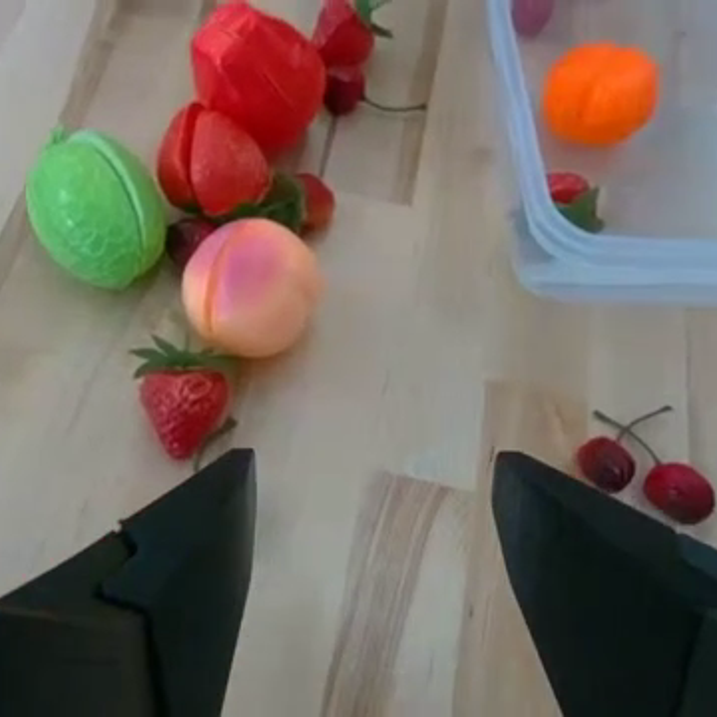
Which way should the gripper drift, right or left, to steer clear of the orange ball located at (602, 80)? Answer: left
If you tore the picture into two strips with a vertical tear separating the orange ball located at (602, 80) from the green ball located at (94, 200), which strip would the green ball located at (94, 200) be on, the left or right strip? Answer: left
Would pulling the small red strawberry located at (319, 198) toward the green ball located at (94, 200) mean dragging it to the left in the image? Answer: yes
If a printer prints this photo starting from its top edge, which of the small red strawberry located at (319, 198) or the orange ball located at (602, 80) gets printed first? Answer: the orange ball
